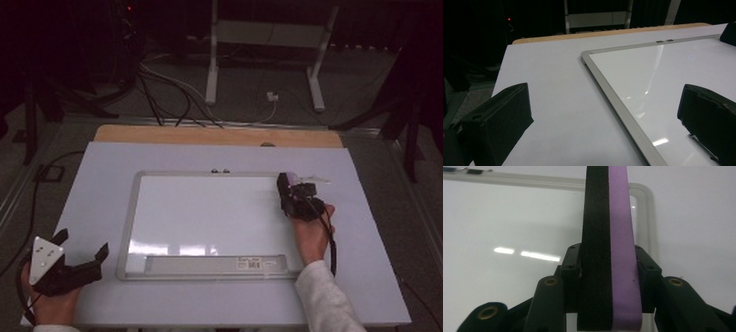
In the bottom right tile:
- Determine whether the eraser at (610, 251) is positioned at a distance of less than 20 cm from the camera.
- Yes
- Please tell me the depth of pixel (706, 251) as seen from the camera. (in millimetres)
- ~145 mm
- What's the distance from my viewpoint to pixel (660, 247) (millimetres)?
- ~147 mm
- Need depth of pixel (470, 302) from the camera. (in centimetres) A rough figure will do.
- ~12 cm
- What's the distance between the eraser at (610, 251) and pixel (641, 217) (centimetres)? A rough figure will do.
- ~8 cm
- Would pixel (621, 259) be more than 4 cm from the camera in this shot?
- Yes
